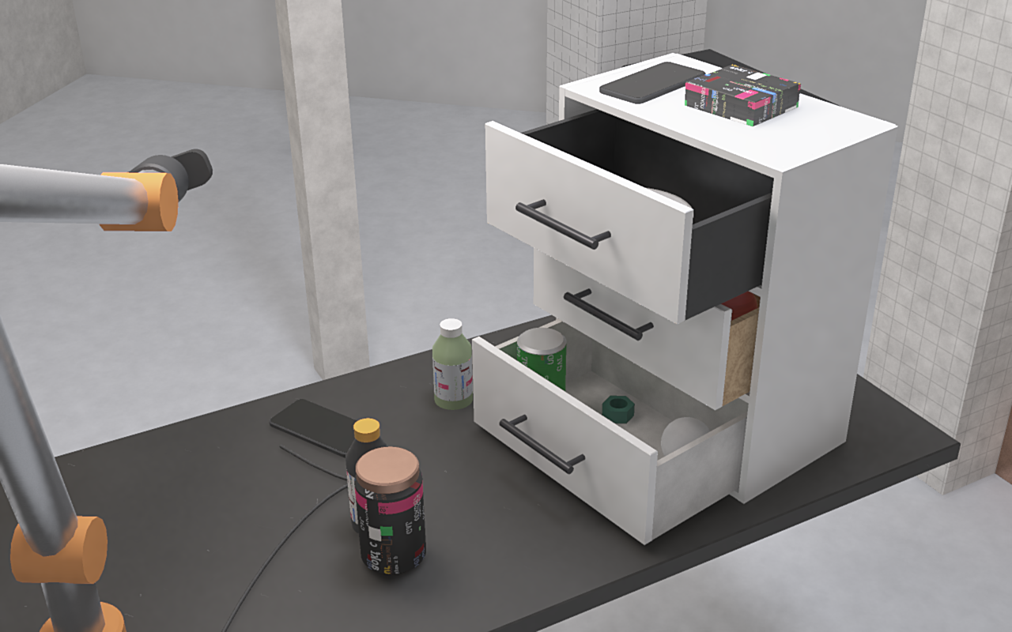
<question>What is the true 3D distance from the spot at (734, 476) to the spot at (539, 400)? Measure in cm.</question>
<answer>approx. 26cm</answer>
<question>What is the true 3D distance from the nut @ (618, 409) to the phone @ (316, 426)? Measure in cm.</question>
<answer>approx. 41cm</answer>
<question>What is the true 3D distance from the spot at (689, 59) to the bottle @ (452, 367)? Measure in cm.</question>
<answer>approx. 53cm</answer>
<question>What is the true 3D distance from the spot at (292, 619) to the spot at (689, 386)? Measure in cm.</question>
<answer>approx. 53cm</answer>
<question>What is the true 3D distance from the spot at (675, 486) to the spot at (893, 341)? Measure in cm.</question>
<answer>approx. 148cm</answer>
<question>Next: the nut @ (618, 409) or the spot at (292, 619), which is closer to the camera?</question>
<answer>the spot at (292, 619)</answer>
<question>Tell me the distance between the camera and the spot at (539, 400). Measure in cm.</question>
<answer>approx. 149cm</answer>
